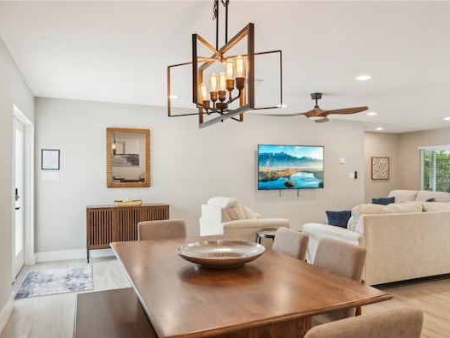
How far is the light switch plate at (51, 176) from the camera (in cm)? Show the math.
Opposite edges: (41, 176), (59, 176)
Actual size ≈ 26.1 cm
Size in pixels = 59 - 41 = 18 px
Focal length ≈ 360 px
Distance from the camera = focal length × actual size / size in pixels = 360 × 26.1 / 18 = 522.0 cm
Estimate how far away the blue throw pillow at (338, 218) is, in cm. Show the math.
Opposite edges: (326, 215), (351, 215)
Actual size ≈ 30.0 cm
Size in pixels = 351 - 326 = 25 px
Distance from the camera = focal length × actual size / size in pixels = 360 × 30.0 / 25 = 432.0 cm
